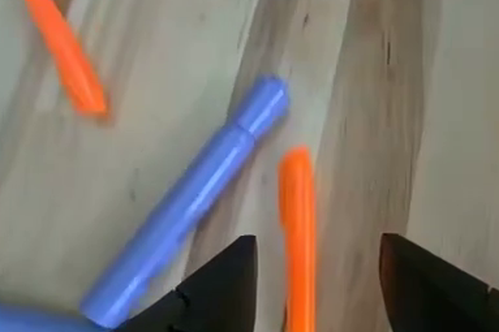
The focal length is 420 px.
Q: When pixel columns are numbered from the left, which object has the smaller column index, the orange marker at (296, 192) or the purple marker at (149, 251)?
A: the purple marker
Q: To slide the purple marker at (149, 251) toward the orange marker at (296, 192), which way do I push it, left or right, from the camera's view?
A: right
